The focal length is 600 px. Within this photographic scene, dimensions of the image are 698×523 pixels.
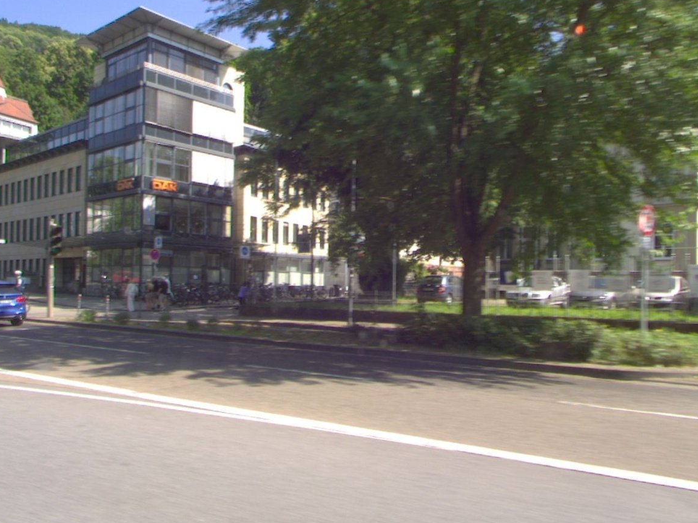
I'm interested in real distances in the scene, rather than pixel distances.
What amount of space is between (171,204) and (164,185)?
257 centimetres

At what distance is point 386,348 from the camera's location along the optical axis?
46.1 feet

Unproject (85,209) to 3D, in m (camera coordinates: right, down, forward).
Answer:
(-19.55, -3.71, 44.15)

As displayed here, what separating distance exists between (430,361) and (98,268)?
34662mm

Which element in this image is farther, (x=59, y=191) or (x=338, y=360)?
(x=59, y=191)

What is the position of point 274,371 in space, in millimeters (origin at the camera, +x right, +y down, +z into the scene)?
(-1337, 1912, 10627)

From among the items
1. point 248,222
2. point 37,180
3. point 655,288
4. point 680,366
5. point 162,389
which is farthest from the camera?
point 37,180

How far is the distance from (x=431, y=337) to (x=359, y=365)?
278 centimetres

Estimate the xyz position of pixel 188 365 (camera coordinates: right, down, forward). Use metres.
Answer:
(-3.06, 1.91, 11.28)

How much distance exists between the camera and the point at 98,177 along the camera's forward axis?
42490 millimetres

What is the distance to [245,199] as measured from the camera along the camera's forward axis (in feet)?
148

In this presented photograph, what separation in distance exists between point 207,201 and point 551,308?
2623cm

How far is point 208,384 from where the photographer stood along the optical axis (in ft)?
29.7

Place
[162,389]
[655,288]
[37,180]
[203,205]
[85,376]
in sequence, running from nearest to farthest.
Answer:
[162,389] → [85,376] → [655,288] → [203,205] → [37,180]

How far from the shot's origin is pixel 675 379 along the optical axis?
10535 millimetres

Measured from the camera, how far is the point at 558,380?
10476mm

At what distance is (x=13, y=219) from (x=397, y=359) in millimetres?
50837

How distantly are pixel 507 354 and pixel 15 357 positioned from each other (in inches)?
408

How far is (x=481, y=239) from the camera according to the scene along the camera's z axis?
14474mm

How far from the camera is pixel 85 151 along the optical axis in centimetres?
4445

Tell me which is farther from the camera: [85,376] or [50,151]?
[50,151]

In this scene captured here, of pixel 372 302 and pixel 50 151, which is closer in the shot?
pixel 372 302

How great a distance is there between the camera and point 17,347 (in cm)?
1374
